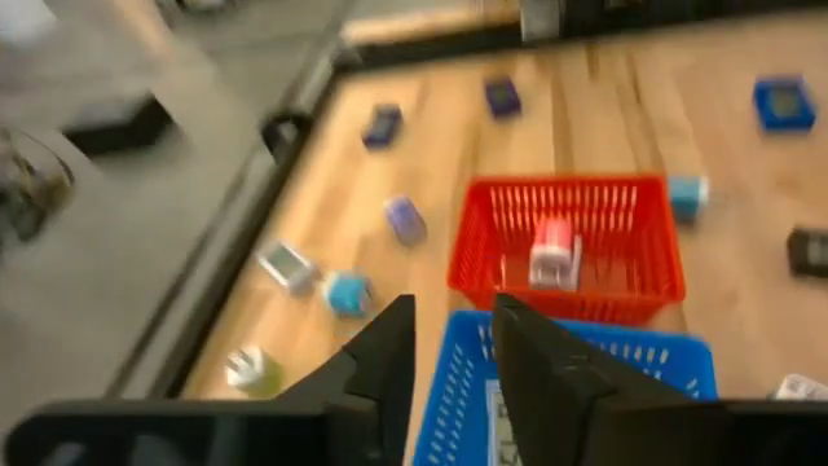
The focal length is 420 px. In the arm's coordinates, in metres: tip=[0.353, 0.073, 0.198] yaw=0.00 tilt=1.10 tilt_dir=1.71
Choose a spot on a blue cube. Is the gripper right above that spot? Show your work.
Blue cube: pixel (785, 109)
Where the gripper would land: below the picture
Error right in the picture ≈ 0.285 m
Error up in the picture ≈ 0.281 m
Picture right, in the arm's axes = (cos(yaw), sin(yaw)) = (cos(0.00), sin(0.00)) = (1.000, 0.000)
Picture up, in the arm's axes = (-sin(yaw), cos(yaw)) = (0.000, 1.000)
Move = error right × picture right + error up × picture up = 0.285 × (1.000, 0.000) + 0.281 × (0.000, 1.000) = (0.285, 0.281) m
Goal = tip + move = (0.353, 0.073) + (0.285, 0.281) = (0.638, 0.354) m
Distance to move = √(0.285² + 0.281²) = 0.400 m
Lined up (within 0.02 m)? 0.400 ≥ 0.02, so no
